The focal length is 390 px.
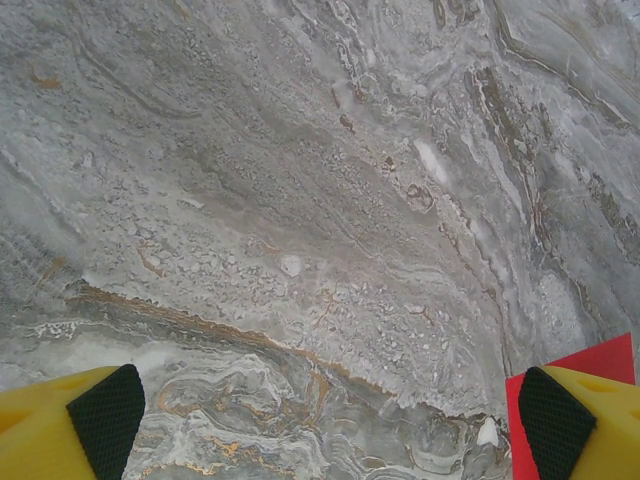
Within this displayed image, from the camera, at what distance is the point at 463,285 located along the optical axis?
0.250 m

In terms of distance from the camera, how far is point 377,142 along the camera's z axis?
0.725 feet

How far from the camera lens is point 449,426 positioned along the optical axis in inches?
9.30

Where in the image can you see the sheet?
[590,358]

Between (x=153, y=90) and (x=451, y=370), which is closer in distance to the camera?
(x=153, y=90)

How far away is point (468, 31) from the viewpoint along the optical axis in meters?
0.269

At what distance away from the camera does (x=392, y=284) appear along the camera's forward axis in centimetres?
22.0

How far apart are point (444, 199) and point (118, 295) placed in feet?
0.615

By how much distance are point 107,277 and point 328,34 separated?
0.532ft

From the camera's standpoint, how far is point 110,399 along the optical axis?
0.082 meters

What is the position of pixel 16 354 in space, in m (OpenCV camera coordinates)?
(-0.106, 0.039, 0.133)

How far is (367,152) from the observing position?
21.7cm

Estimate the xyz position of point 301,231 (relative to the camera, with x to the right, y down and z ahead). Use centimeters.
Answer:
(-1.2, -0.4, 19.3)

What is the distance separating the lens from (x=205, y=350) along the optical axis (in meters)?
0.166

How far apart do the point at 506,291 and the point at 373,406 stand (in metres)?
0.130

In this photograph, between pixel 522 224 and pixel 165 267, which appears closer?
pixel 165 267

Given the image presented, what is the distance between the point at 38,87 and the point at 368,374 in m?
0.192

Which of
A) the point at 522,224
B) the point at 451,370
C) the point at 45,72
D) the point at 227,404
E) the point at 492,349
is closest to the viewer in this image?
the point at 45,72
